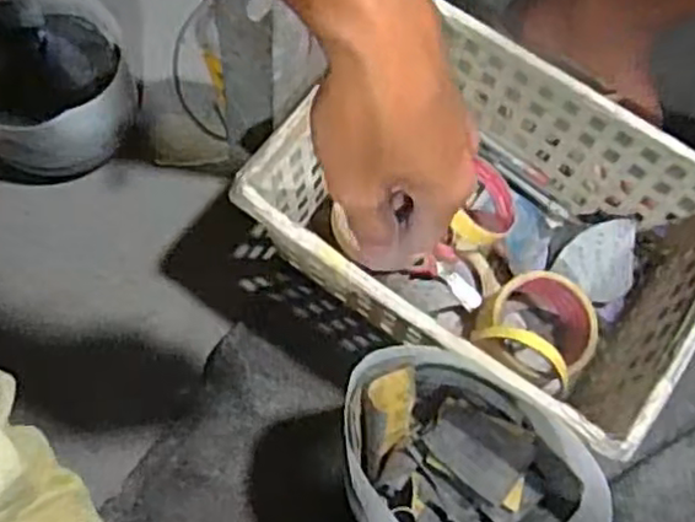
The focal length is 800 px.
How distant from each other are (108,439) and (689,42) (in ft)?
2.182

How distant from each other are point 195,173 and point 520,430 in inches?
14.42

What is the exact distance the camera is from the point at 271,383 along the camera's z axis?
2.181 ft

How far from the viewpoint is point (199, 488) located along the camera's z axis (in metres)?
0.630

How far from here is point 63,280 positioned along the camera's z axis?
692 millimetres

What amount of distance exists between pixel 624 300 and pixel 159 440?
0.410 metres

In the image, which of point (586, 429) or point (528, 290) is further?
point (528, 290)

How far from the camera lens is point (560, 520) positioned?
53.6 cm

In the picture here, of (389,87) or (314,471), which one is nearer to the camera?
(389,87)

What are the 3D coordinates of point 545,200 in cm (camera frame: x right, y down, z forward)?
(17.8, -5.4, 72.3)

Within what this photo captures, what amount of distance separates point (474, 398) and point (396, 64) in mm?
378

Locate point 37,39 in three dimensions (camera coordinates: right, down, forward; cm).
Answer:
(-28.3, -20.2, 73.5)

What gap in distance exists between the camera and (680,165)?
2.002 feet

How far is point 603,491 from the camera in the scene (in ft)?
1.673

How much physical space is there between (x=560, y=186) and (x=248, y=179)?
0.989 feet

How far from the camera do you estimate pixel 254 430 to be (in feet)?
2.115

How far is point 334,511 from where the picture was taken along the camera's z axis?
0.623m

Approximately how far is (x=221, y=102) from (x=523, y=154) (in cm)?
28.3

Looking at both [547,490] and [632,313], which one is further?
[632,313]

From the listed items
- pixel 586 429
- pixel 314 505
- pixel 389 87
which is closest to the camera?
pixel 389 87

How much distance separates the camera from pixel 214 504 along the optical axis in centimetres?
62.7

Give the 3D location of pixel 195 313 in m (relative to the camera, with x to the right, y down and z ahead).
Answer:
(-0.131, 0.046, 0.694)

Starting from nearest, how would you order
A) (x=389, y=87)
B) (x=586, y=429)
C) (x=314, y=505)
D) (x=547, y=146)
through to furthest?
(x=389, y=87), (x=586, y=429), (x=314, y=505), (x=547, y=146)
